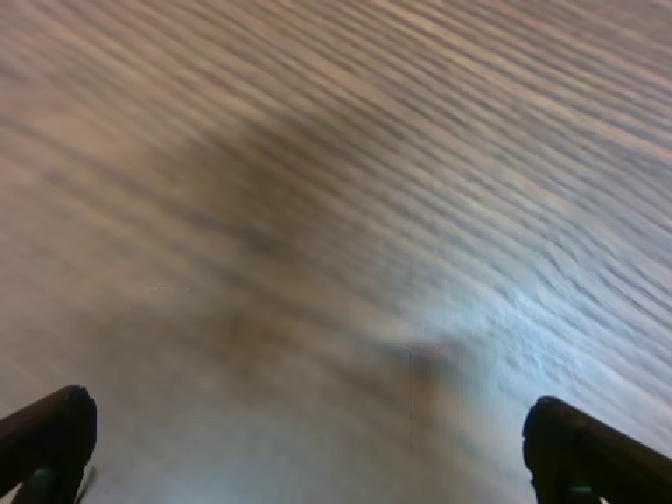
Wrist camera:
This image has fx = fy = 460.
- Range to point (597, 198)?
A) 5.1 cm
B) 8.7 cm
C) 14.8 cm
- C) 14.8 cm
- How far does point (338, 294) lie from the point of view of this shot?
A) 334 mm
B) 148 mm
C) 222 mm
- B) 148 mm
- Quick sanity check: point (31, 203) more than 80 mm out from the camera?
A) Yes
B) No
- A) Yes
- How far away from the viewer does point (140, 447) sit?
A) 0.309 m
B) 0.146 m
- B) 0.146 m
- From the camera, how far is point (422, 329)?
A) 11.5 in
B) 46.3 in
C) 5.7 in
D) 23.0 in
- C) 5.7 in
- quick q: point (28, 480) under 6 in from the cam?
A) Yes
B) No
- A) Yes
